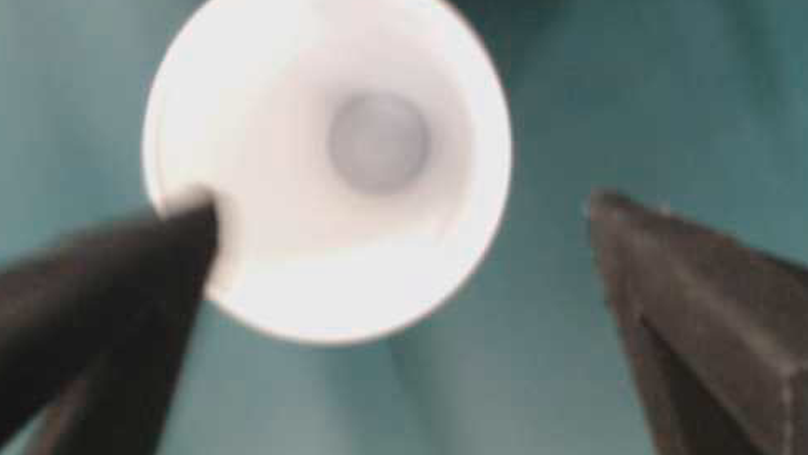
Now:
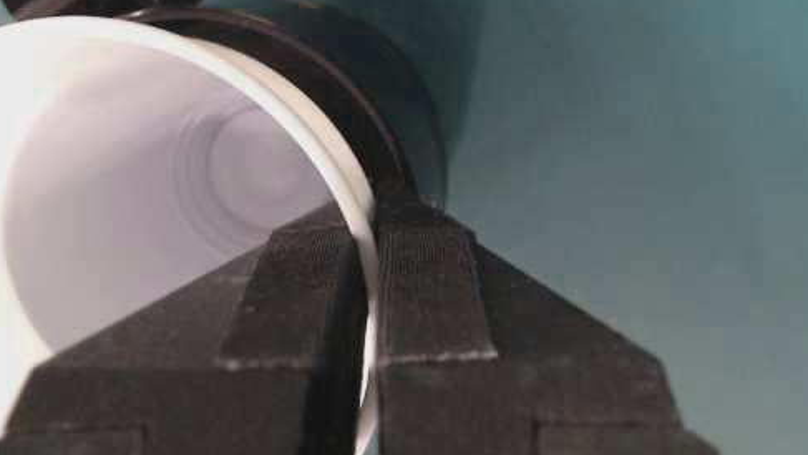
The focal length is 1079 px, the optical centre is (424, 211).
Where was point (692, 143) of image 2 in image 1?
out of view
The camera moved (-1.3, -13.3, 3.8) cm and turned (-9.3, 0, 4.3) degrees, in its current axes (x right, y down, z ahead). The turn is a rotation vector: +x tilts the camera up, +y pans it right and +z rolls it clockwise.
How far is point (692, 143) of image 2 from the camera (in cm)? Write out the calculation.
Match in image 1: out of view, so can't triangulate
Estimated depth ~ 23.7 cm
